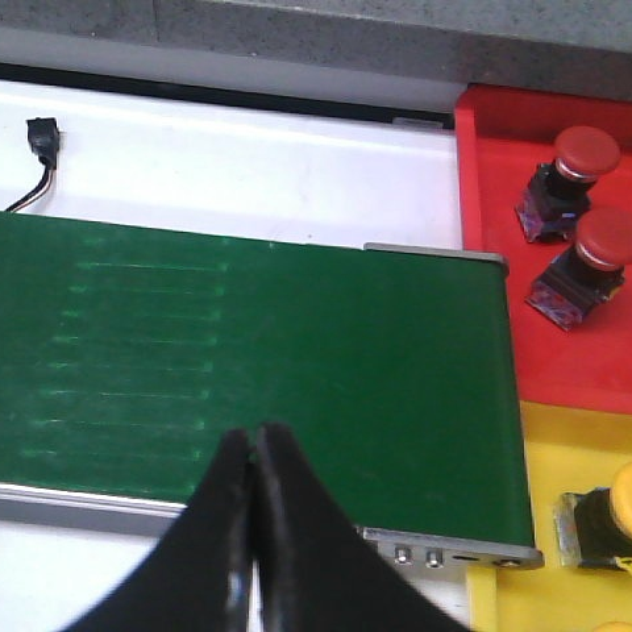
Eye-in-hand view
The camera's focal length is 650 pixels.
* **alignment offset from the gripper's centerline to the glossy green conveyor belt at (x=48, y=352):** left by 10.4 cm / down by 6.4 cm
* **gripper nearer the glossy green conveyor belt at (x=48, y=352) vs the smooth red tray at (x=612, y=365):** the glossy green conveyor belt
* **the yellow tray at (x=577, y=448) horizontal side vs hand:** right
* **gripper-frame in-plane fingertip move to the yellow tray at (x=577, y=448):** right by 17.8 cm / down by 13.6 cm
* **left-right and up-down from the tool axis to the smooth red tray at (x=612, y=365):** right by 21.4 cm / down by 10.5 cm
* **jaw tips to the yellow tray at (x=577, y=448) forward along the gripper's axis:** 21.9 cm
